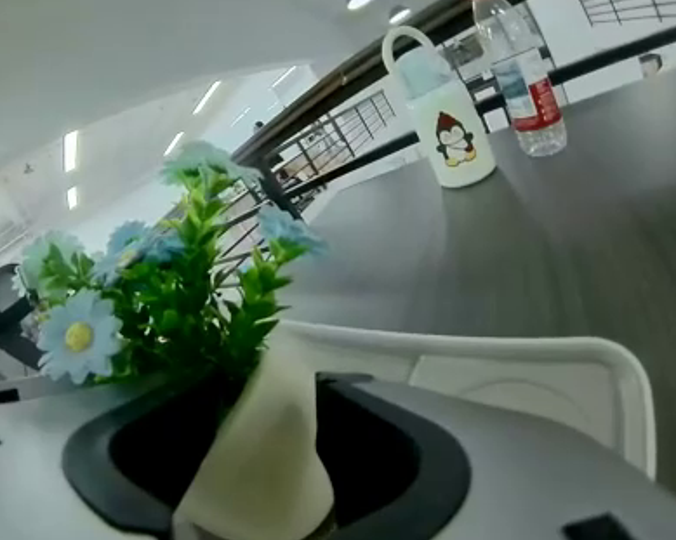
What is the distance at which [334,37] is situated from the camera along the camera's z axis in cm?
390.9

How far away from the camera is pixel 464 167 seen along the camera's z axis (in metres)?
0.33

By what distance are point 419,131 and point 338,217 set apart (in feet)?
0.73

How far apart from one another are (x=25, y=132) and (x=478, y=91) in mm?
7954

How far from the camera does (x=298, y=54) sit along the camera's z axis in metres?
3.32

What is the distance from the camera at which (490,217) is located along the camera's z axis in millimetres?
270

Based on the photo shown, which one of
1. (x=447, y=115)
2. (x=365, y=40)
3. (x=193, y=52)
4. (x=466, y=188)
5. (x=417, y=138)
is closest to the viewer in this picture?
(x=447, y=115)

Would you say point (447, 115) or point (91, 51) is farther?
point (91, 51)

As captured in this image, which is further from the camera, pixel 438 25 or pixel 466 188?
pixel 438 25

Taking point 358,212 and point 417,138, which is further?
point 417,138

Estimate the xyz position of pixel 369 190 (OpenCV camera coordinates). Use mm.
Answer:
(70, -166, 549)

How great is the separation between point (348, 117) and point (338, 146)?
0.88 m

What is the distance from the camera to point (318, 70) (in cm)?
411.8

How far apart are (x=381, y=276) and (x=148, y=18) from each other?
10.563 feet

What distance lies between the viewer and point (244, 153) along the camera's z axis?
31.13 inches

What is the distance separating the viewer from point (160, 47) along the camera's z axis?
160.6 cm

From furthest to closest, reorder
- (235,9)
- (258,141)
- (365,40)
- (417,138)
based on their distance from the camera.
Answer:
1. (365,40)
2. (235,9)
3. (258,141)
4. (417,138)

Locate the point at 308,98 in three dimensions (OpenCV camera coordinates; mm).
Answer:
(-56, -446, 599)

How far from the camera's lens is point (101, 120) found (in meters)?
1.40

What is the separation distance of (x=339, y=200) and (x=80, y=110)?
2.32 m

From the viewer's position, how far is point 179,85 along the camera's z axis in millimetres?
1899

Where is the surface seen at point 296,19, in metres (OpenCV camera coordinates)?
(-0.396, -3.959, 3.092)

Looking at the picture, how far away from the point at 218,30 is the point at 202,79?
2.494 ft
